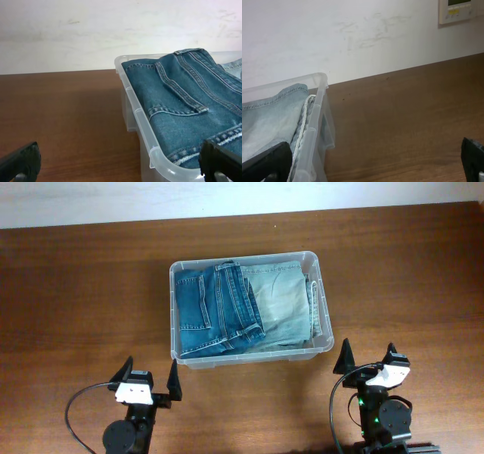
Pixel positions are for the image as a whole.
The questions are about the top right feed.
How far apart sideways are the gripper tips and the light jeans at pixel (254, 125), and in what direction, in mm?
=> left: 208
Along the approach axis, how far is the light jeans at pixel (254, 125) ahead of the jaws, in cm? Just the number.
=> 16.6
